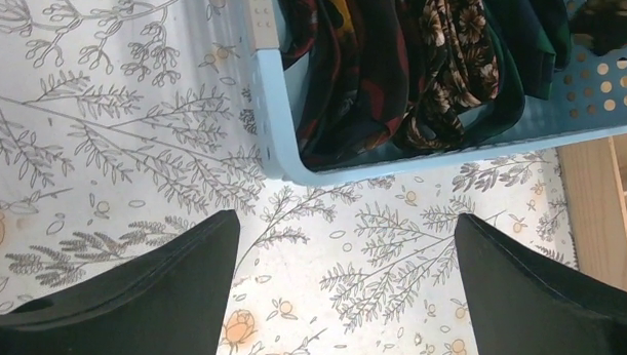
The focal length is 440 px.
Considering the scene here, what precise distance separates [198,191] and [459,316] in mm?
210

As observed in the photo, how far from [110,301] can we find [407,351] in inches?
10.59

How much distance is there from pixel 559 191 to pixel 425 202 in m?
0.147

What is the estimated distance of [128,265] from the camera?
10.1 centimetres

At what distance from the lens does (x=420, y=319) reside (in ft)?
1.026

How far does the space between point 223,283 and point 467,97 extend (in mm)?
201

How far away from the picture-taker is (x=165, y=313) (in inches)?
3.74

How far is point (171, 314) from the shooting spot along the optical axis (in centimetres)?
9.8

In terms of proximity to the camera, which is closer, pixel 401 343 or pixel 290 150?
pixel 290 150

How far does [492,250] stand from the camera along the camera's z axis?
108 millimetres

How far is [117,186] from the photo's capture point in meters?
0.251

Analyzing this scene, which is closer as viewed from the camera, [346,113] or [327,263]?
[346,113]

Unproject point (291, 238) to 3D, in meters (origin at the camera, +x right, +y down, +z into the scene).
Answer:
(-0.013, 0.038, 0.283)

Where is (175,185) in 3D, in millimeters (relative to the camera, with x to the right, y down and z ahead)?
(-78, 4, 261)

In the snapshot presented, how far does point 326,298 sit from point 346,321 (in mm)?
22

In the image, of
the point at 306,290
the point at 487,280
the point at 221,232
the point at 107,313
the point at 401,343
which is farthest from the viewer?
the point at 401,343

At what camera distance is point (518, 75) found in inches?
12.18

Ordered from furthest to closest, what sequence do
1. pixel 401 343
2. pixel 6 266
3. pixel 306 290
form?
1. pixel 401 343
2. pixel 306 290
3. pixel 6 266

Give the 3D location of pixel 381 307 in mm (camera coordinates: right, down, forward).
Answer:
(47, 89, 302)

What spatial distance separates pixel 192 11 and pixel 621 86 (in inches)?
12.32

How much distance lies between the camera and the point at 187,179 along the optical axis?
26.4cm

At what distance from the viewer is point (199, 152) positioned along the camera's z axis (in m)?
0.267

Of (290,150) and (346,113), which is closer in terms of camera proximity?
(290,150)
